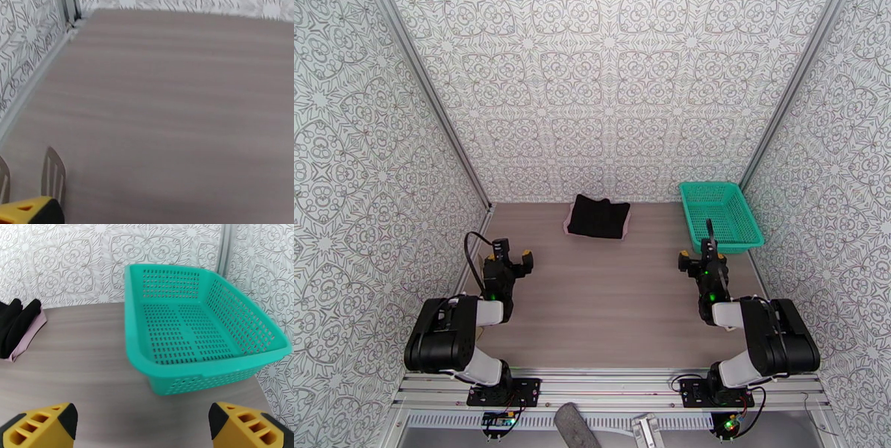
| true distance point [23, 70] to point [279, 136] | 35 centimeters |
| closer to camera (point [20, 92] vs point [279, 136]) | point [279, 136] |
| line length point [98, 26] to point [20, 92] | 16 centimeters |
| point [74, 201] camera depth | 21 centimeters |
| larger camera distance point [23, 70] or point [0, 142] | point [23, 70] |
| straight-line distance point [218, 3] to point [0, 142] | 37 centimeters |
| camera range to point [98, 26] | 41 centimeters |
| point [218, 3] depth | 41 centimeters |
